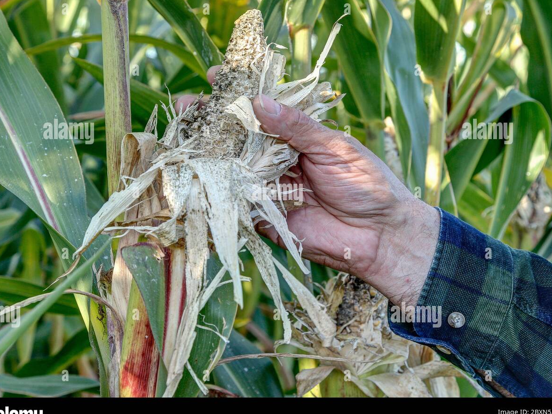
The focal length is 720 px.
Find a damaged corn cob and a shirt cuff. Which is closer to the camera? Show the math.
Damaged corn cob: at (216, 183), depth ≈ 37.3 cm
Shirt cuff: at (461, 297), depth ≈ 47.7 cm
Compare the depths: 37.3 < 47.7
Answer: damaged corn cob
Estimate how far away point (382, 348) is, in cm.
48.1
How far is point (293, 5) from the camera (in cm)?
49.0
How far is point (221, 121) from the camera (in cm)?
39.8
